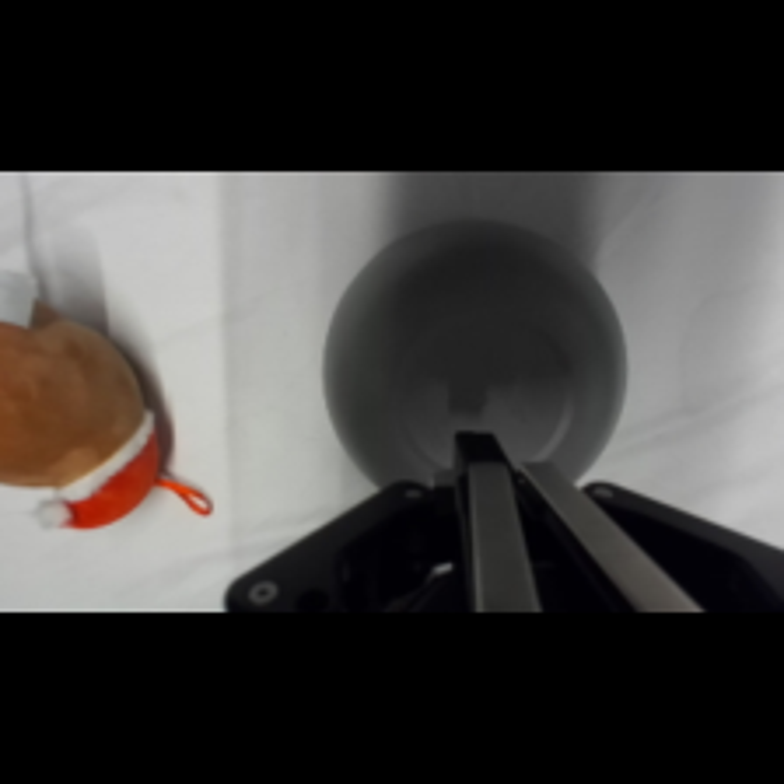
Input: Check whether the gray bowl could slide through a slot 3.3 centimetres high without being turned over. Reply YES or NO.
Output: NO
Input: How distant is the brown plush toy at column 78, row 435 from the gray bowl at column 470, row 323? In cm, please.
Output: 19.8
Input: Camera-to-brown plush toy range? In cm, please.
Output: 20.9
